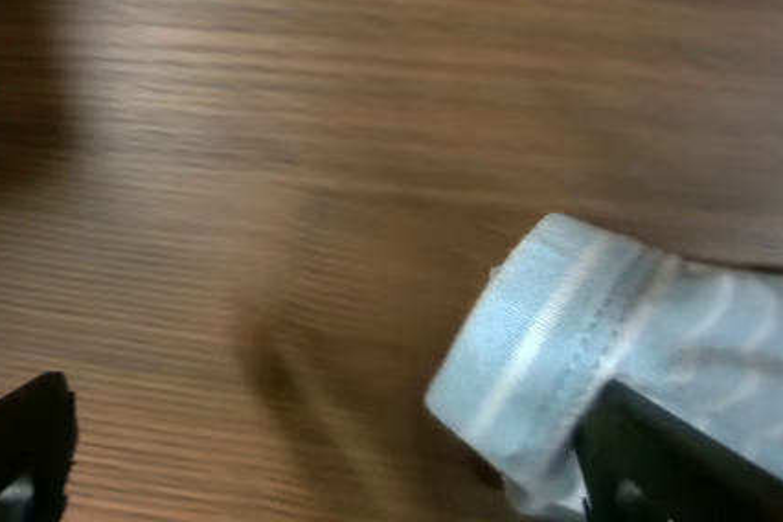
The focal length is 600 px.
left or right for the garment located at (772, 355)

right

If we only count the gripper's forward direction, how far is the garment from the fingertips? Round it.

approx. 3 centimeters

